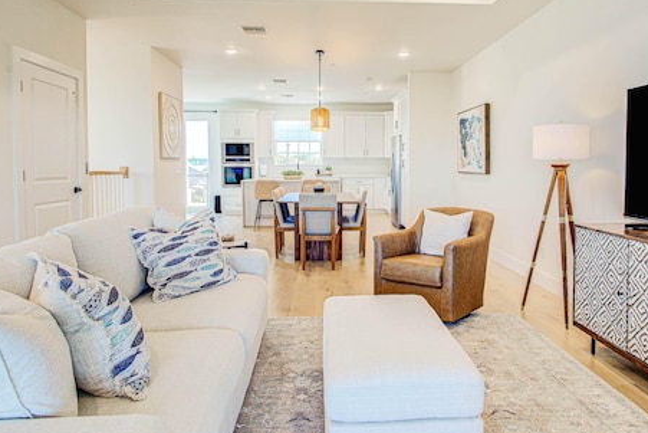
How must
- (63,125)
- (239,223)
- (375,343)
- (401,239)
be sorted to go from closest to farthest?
1. (375,343)
2. (401,239)
3. (63,125)
4. (239,223)

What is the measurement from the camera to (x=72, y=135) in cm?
417

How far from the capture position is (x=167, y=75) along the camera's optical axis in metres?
5.96

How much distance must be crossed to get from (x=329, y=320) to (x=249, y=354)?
0.41m

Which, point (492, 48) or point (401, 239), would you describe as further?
point (492, 48)

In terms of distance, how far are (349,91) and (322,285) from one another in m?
5.35

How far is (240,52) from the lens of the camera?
5525 millimetres

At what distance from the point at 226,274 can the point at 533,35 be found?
358cm

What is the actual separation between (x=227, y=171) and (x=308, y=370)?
316 inches

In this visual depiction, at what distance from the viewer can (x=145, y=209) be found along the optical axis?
9.25 feet

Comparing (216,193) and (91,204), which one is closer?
(91,204)

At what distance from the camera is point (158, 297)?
2330 mm

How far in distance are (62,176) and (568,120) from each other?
14.5 feet

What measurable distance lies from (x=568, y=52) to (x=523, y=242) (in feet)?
6.11

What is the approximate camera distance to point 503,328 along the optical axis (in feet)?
9.87

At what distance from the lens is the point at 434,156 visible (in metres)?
6.59

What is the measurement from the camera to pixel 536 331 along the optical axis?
9.66 feet

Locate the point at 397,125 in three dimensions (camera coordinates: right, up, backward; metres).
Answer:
(1.39, 1.70, -7.87)

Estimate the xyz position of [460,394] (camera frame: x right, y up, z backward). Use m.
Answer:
(0.50, -0.65, -1.58)

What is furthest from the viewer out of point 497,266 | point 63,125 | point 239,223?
point 239,223

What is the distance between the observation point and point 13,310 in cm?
119

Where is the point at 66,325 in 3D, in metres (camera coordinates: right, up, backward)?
(-0.75, -0.32, -1.36)

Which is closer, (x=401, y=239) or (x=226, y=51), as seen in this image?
(x=401, y=239)
